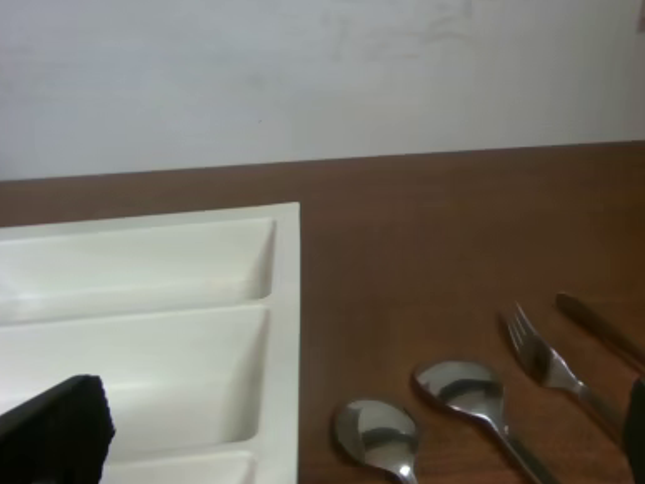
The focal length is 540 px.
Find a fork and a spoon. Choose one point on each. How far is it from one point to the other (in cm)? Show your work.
Fork: pixel (544, 366), depth ≈ 32.7 cm
Spoon: pixel (374, 426), depth ≈ 29.6 cm
Offset in the image plane ≈ 10.6 cm
Depth offset = 32.7 − 29.6 = 3.1 cm
Straight-line distance = √(offset in the image plane² + depth offset²) = √(10.6² + 3.1²) = 11.0 cm
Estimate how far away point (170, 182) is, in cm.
58.9
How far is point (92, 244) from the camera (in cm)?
40.4
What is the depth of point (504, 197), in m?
0.53
